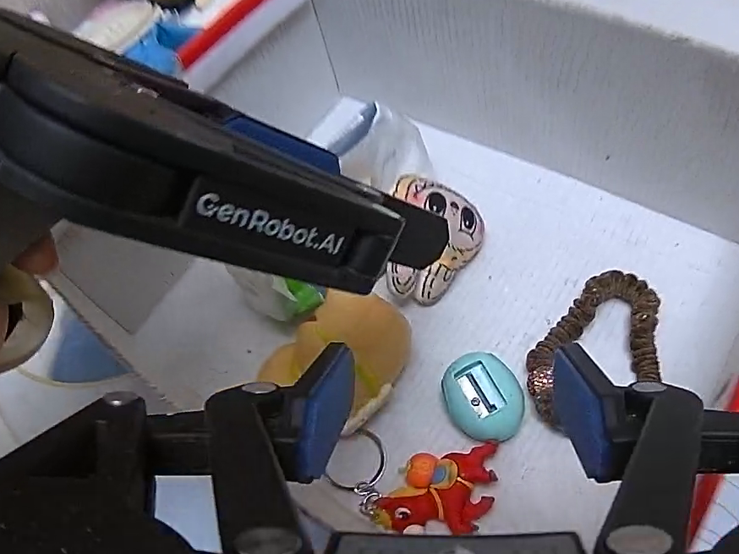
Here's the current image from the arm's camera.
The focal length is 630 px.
To reach the red keychain in this image, which way should the brown scrunchie go vertically? -> Down.
Looking at the gripper camera image, is the teal sharpener wider than 0.01 metres? -> Yes.
How do I get the cartoon-face charm at column 467, row 238 to the location of the teal sharpener at column 485, row 394? Answer in camera directions: left/right, up/down, forward/back. -> 0.007 metres to the right / 0.061 metres down / 0.045 metres back.
With respect to the cartoon-face charm, is the brown scrunchie on the right or the left as seen in the photo? -> Right.
I need the brown scrunchie at the red keychain. Do I move it left or right in the picture? -> Left.
